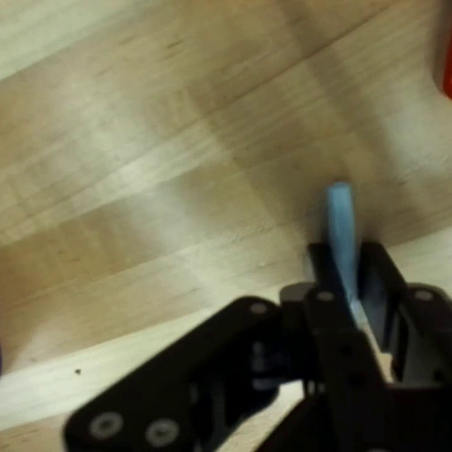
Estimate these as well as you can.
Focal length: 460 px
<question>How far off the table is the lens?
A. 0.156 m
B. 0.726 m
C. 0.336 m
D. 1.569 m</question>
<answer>A</answer>
